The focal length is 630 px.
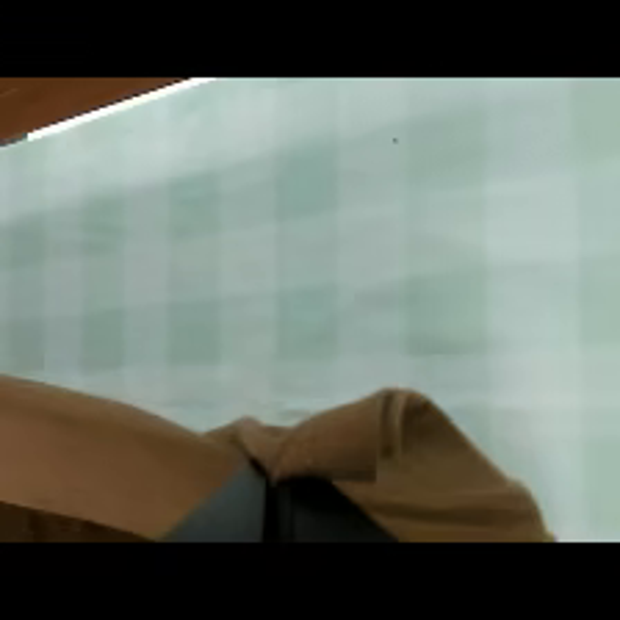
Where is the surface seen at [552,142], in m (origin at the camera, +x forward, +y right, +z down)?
(0.289, 0.128, -0.092)

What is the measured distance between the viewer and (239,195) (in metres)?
0.375

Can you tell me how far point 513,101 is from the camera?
29.8 centimetres

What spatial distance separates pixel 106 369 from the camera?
423 millimetres

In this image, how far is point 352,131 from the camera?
33.8 cm

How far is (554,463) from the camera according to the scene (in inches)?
11.03

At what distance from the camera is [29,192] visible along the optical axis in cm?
46.9

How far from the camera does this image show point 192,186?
15.48 inches

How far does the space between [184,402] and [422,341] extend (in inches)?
6.01

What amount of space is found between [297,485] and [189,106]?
11.87 inches

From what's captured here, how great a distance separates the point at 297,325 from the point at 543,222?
13.4 centimetres

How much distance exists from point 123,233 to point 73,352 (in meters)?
0.090

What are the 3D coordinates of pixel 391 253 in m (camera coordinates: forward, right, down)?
(0.325, 0.063, -0.047)

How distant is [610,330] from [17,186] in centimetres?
40.6

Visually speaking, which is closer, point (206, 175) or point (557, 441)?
point (557, 441)

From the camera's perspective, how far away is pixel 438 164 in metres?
0.314

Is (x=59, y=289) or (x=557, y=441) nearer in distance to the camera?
(x=557, y=441)

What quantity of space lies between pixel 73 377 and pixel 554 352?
1.003 ft

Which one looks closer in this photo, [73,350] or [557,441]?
[557,441]

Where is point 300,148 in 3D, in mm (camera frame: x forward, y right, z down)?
(354, 17, -110)

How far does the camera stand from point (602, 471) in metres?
0.271
